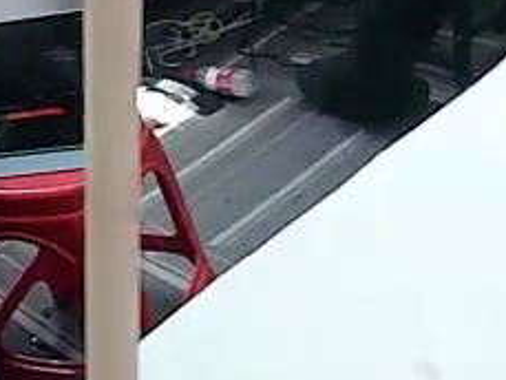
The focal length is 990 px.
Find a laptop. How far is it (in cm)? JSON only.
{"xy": [9, 74], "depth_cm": 153.4}
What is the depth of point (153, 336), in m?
0.648
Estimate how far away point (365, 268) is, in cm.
64.8
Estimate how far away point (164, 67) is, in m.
2.688
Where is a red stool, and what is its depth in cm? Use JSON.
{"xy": [38, 210], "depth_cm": 143.7}
